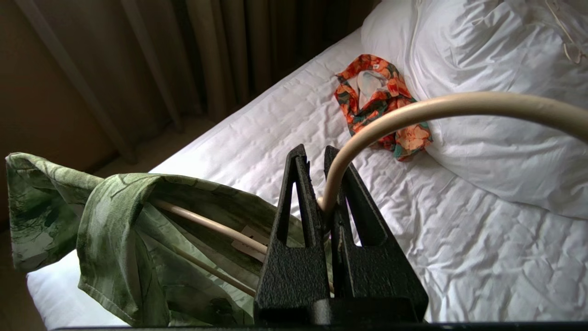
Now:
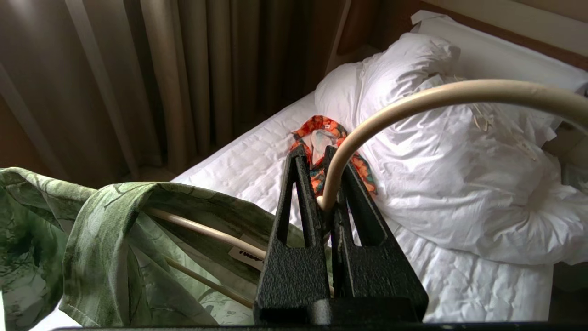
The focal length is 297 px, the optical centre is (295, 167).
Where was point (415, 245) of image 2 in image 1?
[473, 197]
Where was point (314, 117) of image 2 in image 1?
[361, 57]
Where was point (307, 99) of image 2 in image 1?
[352, 37]
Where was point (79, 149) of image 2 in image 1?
[124, 100]
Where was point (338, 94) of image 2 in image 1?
[389, 28]
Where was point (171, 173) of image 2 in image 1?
[211, 121]
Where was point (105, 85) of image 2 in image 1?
[142, 32]
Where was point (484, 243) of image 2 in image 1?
[558, 197]
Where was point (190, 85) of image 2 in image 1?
[226, 28]
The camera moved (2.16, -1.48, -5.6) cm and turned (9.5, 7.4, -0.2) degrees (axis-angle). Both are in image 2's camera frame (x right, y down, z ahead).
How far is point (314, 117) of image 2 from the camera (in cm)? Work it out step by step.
Same point in image 1: (361, 57)
Lens distortion: small
Without the rotation = (361, 57) rotated by (-9.5, -7.4, 0.2) degrees = (320, 112)
Disparity in x = 320 - 314 = 6 px, too small to triangulate
Depth by eye ≈ 125.2 cm
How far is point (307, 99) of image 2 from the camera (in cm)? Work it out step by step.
Same point in image 1: (352, 37)
Lens distortion: small
Without the rotation = (352, 37) rotated by (-9.5, -7.4, 0.2) degrees = (311, 94)
Disparity in y = 94 - 99 = -5 px, too small to triangulate
Depth by eye ≈ 142.5 cm
